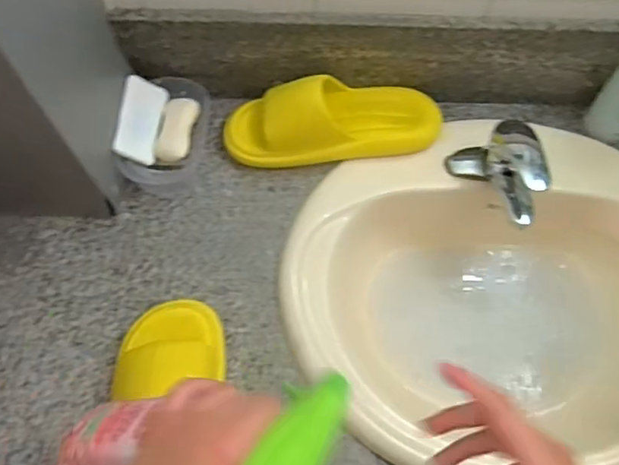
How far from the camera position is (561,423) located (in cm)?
75.3

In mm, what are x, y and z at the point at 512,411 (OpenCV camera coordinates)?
(120, 105, 342)

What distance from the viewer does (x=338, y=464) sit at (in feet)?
1.963

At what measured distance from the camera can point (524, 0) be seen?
24.79 inches

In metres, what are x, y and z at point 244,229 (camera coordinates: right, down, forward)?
(-0.079, -0.004, 0.709)

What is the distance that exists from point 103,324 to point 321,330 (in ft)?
0.802

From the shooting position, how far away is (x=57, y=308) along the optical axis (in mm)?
666

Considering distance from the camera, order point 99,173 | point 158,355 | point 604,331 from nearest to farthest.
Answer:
point 158,355 → point 99,173 → point 604,331

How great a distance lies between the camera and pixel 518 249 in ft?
2.614

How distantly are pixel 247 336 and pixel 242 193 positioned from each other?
182 millimetres

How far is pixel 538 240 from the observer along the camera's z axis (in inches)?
31.10

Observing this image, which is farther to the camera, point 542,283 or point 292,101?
point 542,283

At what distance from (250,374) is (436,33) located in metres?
0.445

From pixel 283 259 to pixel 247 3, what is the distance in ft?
0.974

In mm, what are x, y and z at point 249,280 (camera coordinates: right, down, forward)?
(-70, 56, 682)

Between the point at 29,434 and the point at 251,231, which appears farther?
the point at 251,231

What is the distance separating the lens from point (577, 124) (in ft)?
2.571

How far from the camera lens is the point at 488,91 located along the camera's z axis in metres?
0.770

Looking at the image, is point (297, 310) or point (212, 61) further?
point (212, 61)

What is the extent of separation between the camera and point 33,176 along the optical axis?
2.183 feet

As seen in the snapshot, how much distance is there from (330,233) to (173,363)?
22.9 centimetres

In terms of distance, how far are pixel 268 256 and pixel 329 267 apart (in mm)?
74

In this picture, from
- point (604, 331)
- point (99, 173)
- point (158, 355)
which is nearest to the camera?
point (158, 355)
